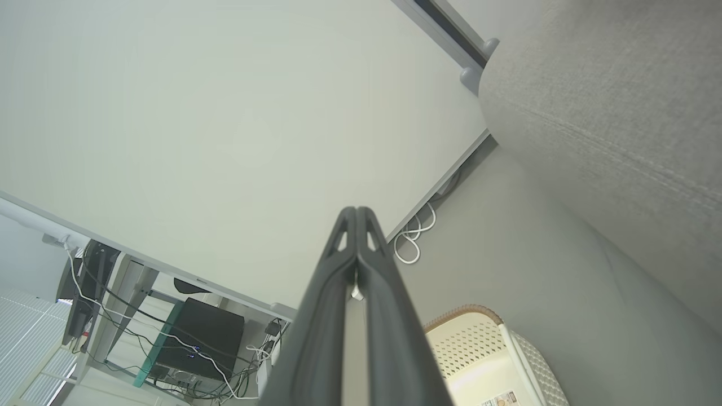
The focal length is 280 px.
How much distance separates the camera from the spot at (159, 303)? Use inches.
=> about 66.7 in
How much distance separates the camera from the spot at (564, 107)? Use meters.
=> about 0.241 m
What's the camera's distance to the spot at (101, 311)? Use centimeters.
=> about 98.0 cm
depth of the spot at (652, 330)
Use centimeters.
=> about 35.7 cm
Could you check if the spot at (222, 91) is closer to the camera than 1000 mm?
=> yes
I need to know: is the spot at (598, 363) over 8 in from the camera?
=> yes
